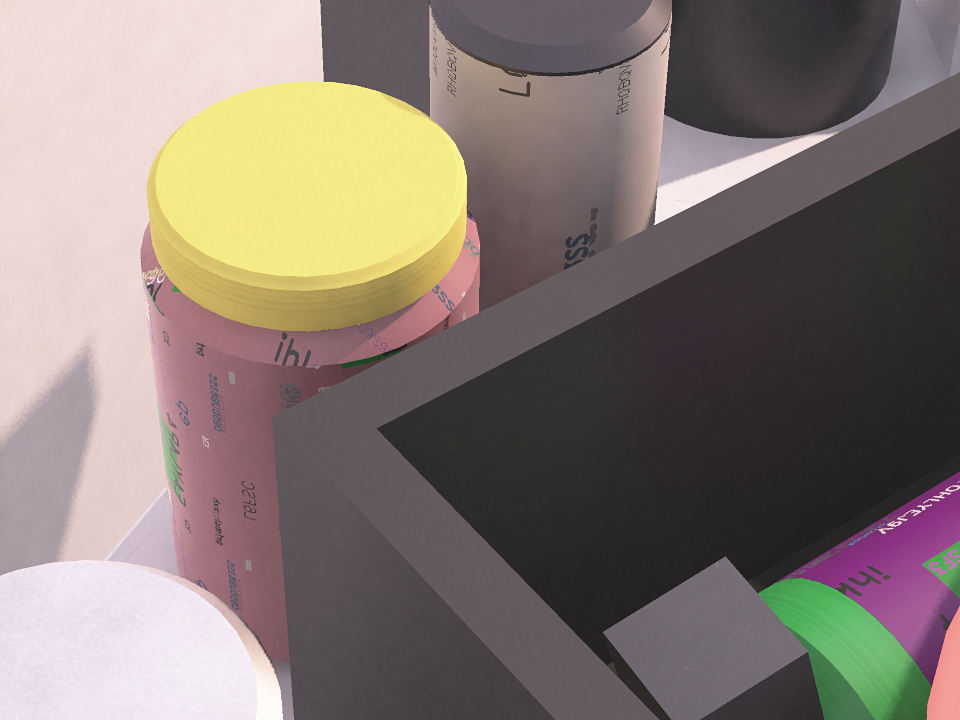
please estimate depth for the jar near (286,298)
47.0 cm
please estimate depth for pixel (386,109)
50.6 cm
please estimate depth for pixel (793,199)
49.0 cm
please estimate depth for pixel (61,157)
95.7 cm
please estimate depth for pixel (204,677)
41.4 cm
